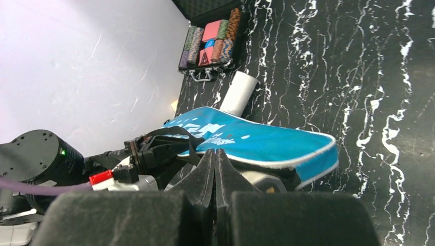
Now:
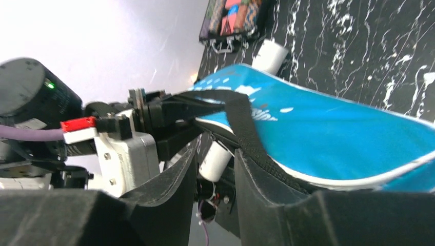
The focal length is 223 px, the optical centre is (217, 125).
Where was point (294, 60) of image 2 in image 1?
[266, 89]
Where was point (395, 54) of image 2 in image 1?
[347, 85]
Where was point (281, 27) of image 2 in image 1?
[253, 60]
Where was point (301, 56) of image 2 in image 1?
[272, 85]
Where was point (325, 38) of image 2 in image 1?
[292, 70]
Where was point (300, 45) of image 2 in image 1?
[271, 76]
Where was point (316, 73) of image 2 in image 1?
[287, 100]
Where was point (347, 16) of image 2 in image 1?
[308, 52]
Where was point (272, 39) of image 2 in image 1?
[246, 70]
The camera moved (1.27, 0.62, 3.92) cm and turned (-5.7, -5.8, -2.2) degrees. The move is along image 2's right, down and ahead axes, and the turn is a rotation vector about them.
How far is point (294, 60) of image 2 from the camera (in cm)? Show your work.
Match in image 1: (266, 89)
Lens distortion: small
Without the rotation = (266, 89) rotated by (5.7, 5.8, 2.2) degrees = (294, 67)
Shift in y = 67 - 60 = 7 px, too small to triangulate
Estimated depth: about 53.2 cm
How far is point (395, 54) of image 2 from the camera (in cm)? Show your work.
Match in image 1: (347, 85)
Lens distortion: small
Without the rotation = (347, 85) rotated by (5.7, 5.8, 2.2) degrees = (385, 64)
Shift in x = 385 - 395 = -10 px
Pixels from centre = 385 - 217 = 168 px
Depth = (focal length * move right - pixels from centre * move ahead) / shift = (223 * 1.27 - 168 * 3.92) / (-10) = (283.21 - 658.56) / (-10) = -375.35 / (-10) = 37.5 cm
